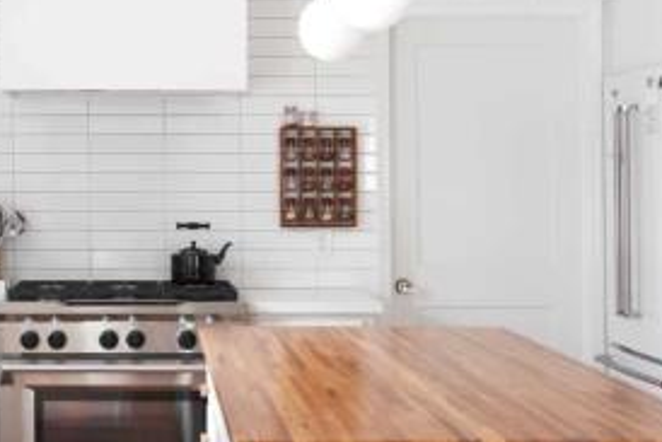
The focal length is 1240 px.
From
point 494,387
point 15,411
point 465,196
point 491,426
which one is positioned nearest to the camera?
point 491,426

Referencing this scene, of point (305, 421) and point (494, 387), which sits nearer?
point (305, 421)

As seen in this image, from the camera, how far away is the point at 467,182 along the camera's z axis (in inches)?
225

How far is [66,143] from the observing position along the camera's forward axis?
5386 millimetres

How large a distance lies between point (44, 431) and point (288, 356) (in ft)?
5.91

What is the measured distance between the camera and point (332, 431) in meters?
2.33

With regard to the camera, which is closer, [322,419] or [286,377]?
[322,419]

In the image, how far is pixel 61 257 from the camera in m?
5.40

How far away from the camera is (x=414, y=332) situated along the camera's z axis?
394 centimetres

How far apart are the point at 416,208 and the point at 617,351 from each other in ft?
3.44

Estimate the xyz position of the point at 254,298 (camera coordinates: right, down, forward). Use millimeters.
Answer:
(-321, 326, 5217)

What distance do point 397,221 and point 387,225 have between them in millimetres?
80

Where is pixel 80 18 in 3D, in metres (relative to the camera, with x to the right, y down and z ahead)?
(-1.01, -0.82, 4.92)

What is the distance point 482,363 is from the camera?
10.7 ft

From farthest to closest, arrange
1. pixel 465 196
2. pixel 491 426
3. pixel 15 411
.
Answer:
pixel 465 196
pixel 15 411
pixel 491 426

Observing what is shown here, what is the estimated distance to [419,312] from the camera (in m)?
5.70

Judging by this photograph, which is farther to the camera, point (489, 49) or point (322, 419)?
point (489, 49)

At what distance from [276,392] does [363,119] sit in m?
2.98

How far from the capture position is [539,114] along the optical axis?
5.78 meters

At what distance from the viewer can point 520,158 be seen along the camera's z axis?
576 centimetres

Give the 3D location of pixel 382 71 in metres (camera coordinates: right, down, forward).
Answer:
(0.22, -0.67, 5.60)

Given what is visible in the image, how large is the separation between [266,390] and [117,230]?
110 inches

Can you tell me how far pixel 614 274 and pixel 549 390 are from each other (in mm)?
2813
